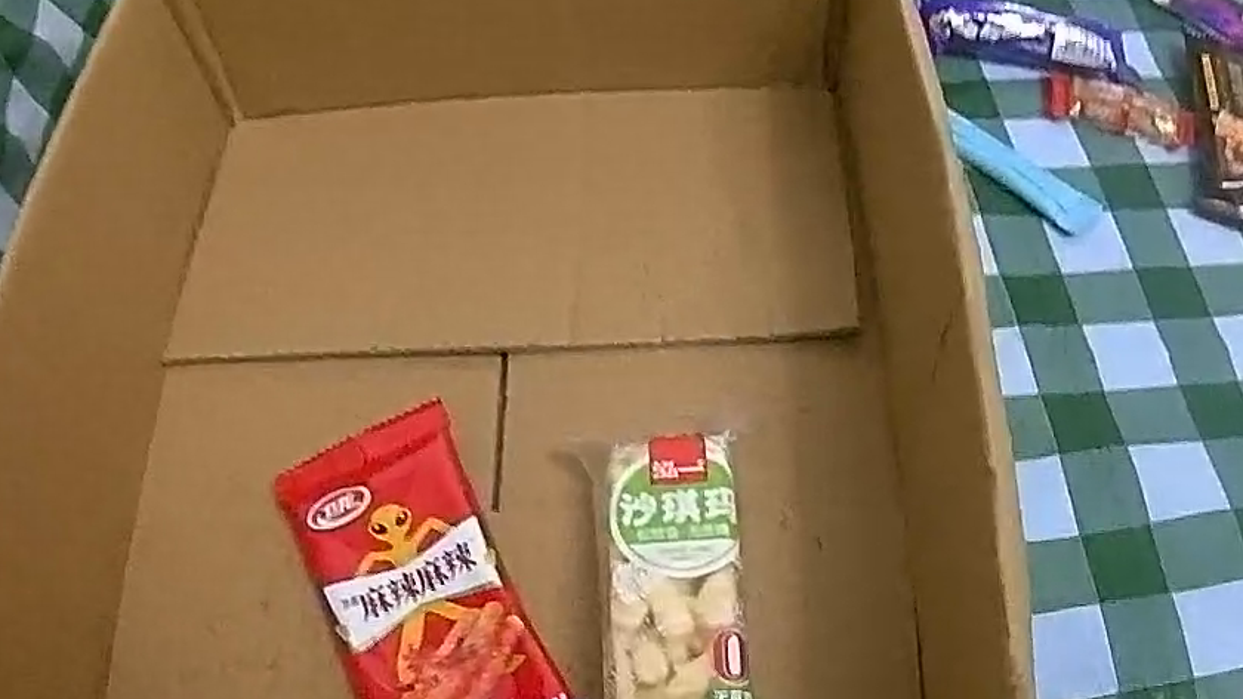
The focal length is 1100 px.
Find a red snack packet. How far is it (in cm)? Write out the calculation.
Position in the image: (441, 621)
Edges: (345, 666), (514, 588)
Size in pixels = √((514 - 345)² + (666 - 588)²) = 186 px
Physical size ≈ 5.8 cm
Distance = focal length × physical size / size in pixels = 1100 × 5.8 / 186 = 34.3 cm
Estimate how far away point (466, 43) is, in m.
0.420
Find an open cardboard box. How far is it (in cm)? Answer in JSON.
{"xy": [950, 353], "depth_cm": 28.0}
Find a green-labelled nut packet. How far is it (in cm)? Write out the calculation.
Position in the image: (678, 630)
Edges: (605, 633), (747, 643)
Size in pixels = √((747 - 605)² + (643 - 633)²) = 142 px
Physical size ≈ 4.0 cm
Distance = focal length × physical size / size in pixels = 1100 × 4.0 / 142 = 31.0 cm
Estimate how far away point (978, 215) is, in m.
0.429
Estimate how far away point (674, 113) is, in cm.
43.3
